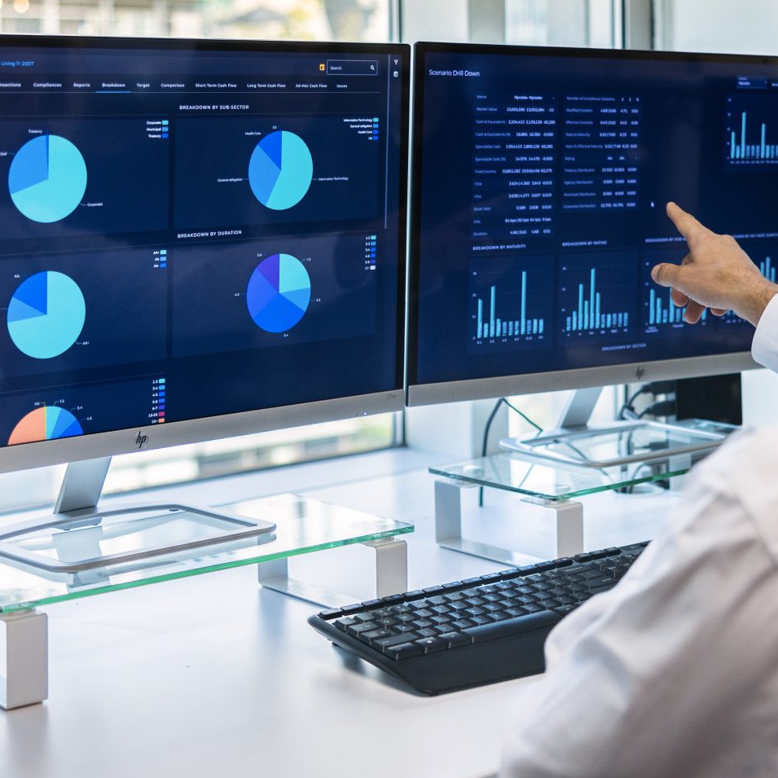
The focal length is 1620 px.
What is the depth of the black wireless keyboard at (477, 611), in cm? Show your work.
Opposite edges: (308, 620), (645, 547)
Actual span ~ 33.1 cm
Span in pixels = sqrt((645 - 308)**2 + (620 - 547)**2) = 345 px
Depth = focal length * actual span / span in pixels = 1620 * 33.1 / 345 = 155.4 cm
